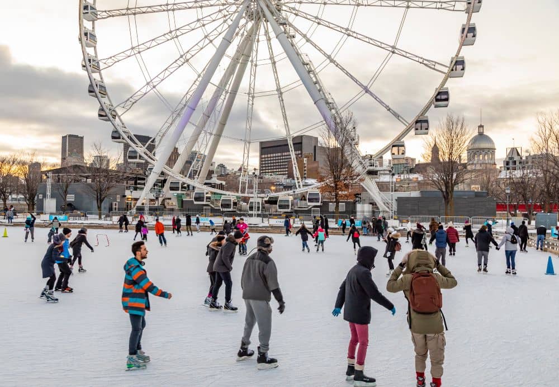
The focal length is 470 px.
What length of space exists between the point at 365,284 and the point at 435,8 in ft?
102

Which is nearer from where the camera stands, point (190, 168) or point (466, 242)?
point (466, 242)

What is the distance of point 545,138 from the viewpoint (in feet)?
111

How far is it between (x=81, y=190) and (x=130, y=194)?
19.7 metres

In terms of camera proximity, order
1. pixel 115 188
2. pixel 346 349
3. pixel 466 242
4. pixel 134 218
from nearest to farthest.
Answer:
pixel 346 349 < pixel 466 242 < pixel 134 218 < pixel 115 188

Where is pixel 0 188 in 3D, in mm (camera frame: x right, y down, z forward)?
(-40223, -684, 68062)

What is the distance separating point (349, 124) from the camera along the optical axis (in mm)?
43094

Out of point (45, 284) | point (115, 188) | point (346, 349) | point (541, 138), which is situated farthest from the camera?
point (115, 188)

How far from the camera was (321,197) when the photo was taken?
41000mm

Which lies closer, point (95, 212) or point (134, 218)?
point (134, 218)

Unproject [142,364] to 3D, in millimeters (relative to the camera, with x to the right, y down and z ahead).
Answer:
(-1711, 2129, 5891)

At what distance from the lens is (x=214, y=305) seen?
9148 mm

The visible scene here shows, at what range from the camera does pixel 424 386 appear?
506 centimetres

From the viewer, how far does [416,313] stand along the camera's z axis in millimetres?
4844

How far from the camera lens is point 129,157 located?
38344 mm

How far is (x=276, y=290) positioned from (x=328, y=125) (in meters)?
30.0

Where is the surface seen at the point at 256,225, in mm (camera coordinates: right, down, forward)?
(-1762, 2502, 36781)

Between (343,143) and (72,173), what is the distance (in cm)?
4549

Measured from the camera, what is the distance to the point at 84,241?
44.7 feet

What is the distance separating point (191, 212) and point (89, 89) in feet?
49.9

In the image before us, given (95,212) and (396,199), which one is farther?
(95,212)

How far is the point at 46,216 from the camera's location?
4606cm

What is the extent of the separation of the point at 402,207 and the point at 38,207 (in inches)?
1852
